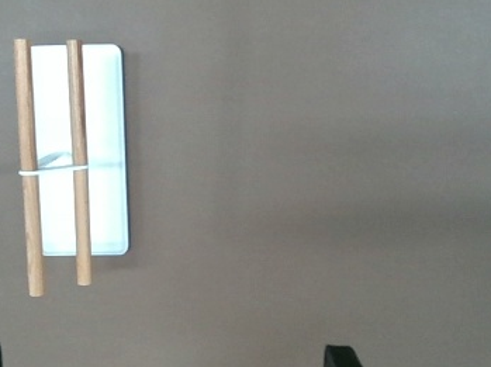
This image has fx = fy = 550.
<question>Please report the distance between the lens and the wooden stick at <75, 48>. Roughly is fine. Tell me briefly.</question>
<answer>Roughly 535 millimetres.</answer>
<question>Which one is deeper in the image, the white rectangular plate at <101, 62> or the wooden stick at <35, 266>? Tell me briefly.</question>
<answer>That would be the white rectangular plate.</answer>
